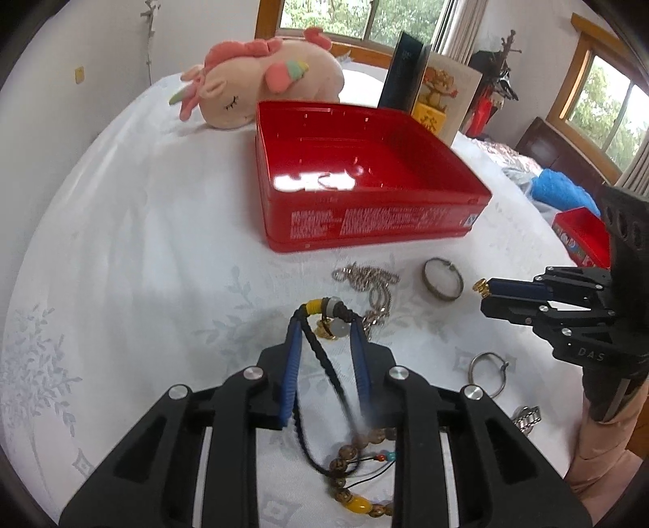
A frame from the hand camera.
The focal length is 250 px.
- How much distance separates the camera from the point at (384, 176) (centimetres)?
- Maybe 32.9 cm.
- Compared with the point at (366, 113), is the point at (425, 359) farther from the camera? Return a boolean.
- false
- please estimate depth for the point at (257, 187)
Report lengths in centimetres.
- 27.0 cm from the camera.
- Tell me how far into the scene the point at (487, 189) sits, measured from the camera. Report lengths in centimetres.
- 24.1 cm or so.
- Find the depth of the point at (422, 322). Report lengths in centimetres.
- About 20.1 cm.
- What's the depth of the point at (214, 176) in this frame (centimetres)?
- Maybe 27.2 cm.
- What distance separates the point at (422, 322) from the point at (257, 187) (centimetres)?
- About 22.5 cm.
